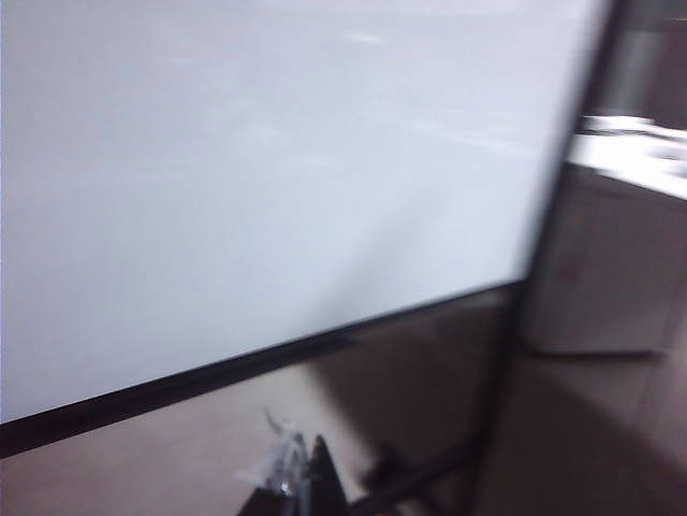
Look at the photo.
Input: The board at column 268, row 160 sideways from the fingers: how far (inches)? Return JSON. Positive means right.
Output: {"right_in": -3}
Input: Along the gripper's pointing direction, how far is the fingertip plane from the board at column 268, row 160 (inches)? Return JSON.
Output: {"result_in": 15}
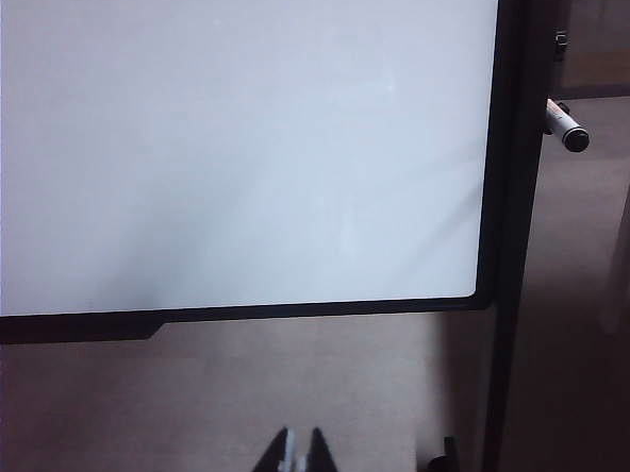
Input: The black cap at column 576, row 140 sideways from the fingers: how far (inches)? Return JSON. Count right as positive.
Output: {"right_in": 6}
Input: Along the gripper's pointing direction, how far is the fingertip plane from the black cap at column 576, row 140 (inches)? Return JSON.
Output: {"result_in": 11}
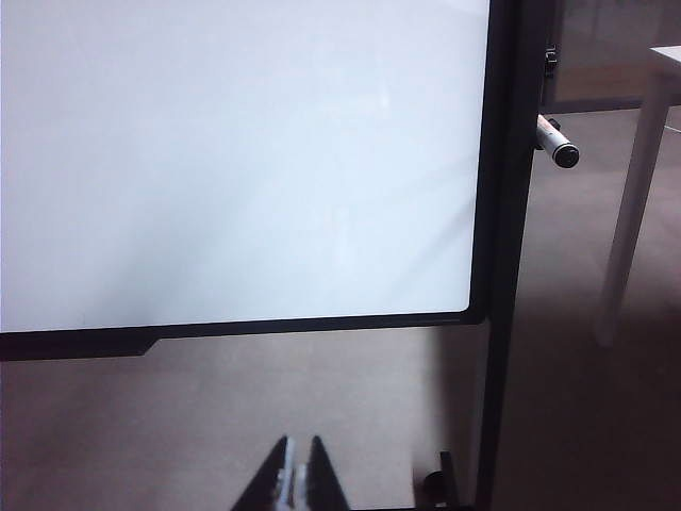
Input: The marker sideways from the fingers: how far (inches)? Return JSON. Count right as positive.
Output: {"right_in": 6}
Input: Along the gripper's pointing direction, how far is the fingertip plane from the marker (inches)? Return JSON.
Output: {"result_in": 11}
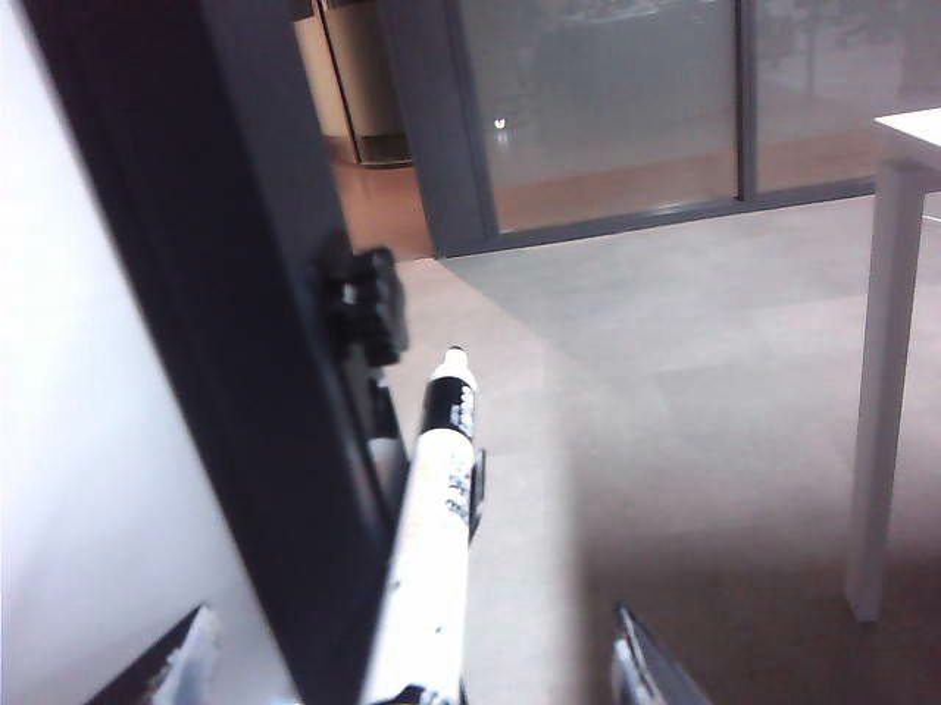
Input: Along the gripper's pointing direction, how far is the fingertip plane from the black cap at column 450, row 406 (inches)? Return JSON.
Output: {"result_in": 3}
